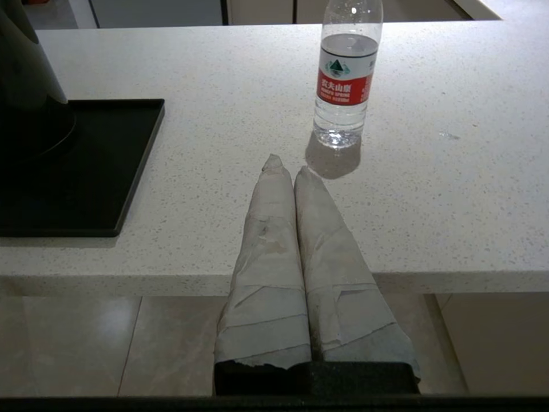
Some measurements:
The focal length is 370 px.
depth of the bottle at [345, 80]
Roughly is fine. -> 0.40 m.
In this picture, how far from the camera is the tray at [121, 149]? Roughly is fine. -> The depth is 0.45 m.
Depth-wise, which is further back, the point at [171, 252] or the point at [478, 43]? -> The point at [478, 43] is the more distant one.
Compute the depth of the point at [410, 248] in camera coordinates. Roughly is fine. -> It's about 0.36 m away.
